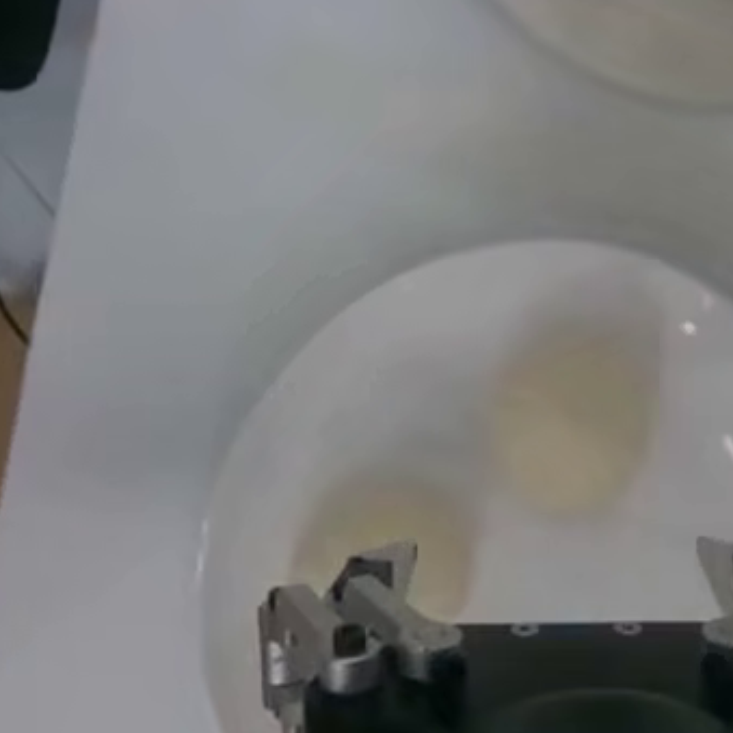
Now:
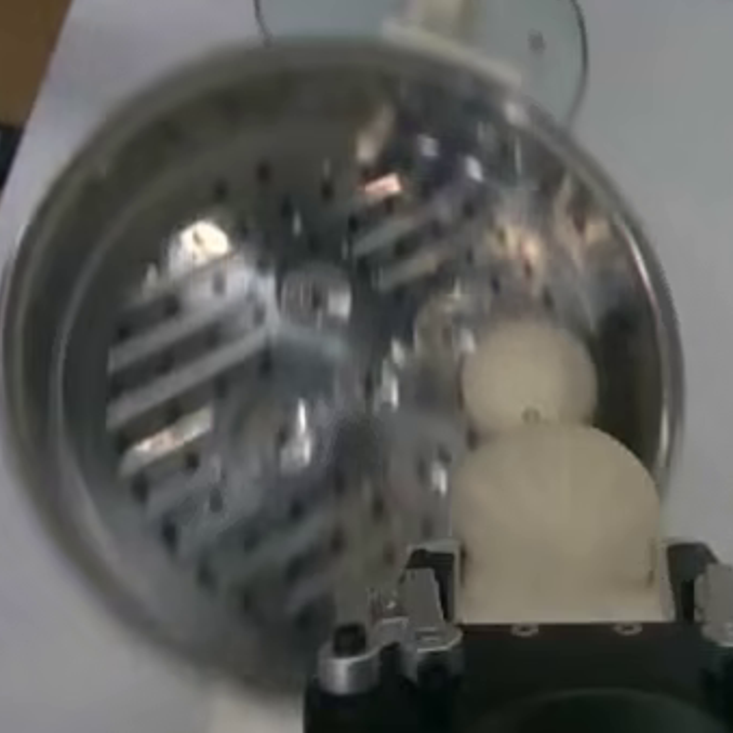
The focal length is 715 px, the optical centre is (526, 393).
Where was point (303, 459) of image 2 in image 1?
out of view
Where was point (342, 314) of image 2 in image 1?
out of view
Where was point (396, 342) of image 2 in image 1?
out of view
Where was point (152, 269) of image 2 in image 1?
out of view
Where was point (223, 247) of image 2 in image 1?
out of view
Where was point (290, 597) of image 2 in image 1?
out of view
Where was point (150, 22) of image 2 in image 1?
out of view
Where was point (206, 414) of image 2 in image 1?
out of view
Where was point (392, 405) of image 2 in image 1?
out of view
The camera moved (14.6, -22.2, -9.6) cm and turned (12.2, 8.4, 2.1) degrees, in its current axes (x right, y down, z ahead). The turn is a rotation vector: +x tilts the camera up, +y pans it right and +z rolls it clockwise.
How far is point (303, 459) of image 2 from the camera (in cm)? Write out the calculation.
Match in image 1: out of view, so can't triangulate
Estimated depth ≈ 35.8 cm
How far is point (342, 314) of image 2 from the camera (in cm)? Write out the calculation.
Match in image 1: out of view, so can't triangulate
Estimated depth ≈ 38.1 cm
